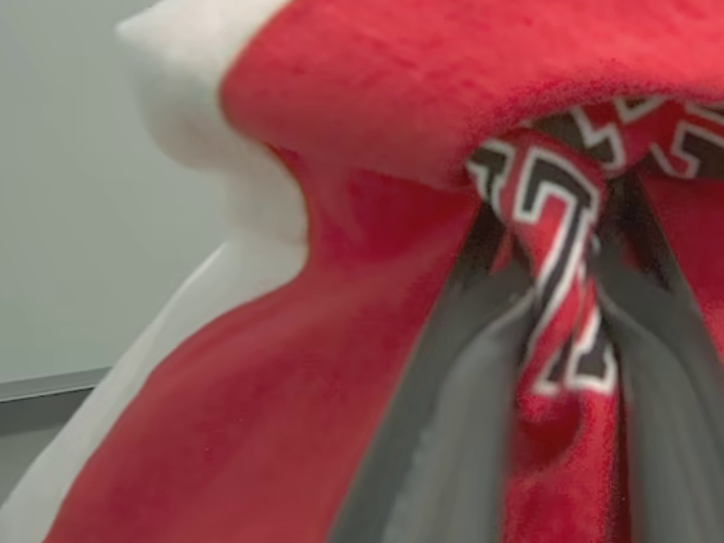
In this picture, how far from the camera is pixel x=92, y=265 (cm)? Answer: I'd estimate 65.6 cm.
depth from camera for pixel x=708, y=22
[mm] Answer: It's roughly 66 mm from the lens.
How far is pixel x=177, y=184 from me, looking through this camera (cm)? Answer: Approximately 63.4 cm.
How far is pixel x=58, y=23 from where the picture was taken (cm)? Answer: It's roughly 52.9 cm from the lens.
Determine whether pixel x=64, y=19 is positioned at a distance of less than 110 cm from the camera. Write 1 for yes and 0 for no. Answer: 1
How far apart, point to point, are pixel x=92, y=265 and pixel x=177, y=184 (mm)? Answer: About 92 mm, straight-line.
